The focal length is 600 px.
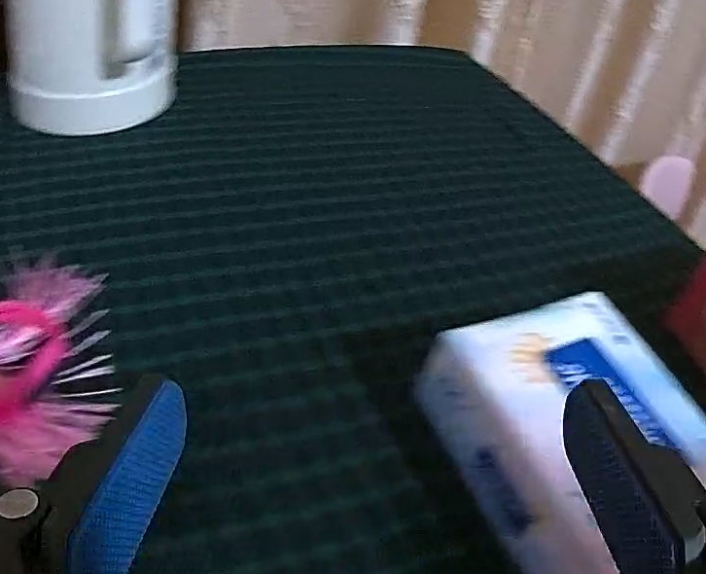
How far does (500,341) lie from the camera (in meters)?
0.23

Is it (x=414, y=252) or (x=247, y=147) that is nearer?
(x=414, y=252)

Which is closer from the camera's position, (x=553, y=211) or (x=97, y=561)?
(x=97, y=561)

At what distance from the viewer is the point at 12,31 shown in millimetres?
338

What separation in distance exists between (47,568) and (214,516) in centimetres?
15.4

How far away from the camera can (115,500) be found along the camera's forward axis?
0.08m

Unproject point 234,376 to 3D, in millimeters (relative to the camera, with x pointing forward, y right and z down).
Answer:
(259, -52, 40)

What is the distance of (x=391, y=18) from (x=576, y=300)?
0.51 m

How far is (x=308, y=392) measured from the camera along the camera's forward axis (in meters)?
0.26

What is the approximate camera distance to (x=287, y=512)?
0.22 metres

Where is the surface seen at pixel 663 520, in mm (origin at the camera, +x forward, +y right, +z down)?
(71, 43, 34)

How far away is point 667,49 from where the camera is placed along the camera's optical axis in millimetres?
916

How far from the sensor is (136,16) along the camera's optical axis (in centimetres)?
31.6

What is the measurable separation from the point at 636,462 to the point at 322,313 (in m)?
0.22

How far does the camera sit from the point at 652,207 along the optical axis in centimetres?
43.7

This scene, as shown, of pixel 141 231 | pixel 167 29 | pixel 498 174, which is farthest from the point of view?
pixel 498 174

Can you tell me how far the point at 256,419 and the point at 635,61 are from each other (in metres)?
0.95

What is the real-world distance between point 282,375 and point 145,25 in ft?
0.74

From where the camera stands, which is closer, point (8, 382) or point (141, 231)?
point (8, 382)

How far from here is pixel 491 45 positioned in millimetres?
729

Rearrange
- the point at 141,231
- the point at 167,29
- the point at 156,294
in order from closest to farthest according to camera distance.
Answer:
the point at 156,294 < the point at 141,231 < the point at 167,29

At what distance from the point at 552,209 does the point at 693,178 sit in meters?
1.13

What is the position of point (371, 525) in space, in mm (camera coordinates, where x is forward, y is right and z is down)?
(219, 7, 92)
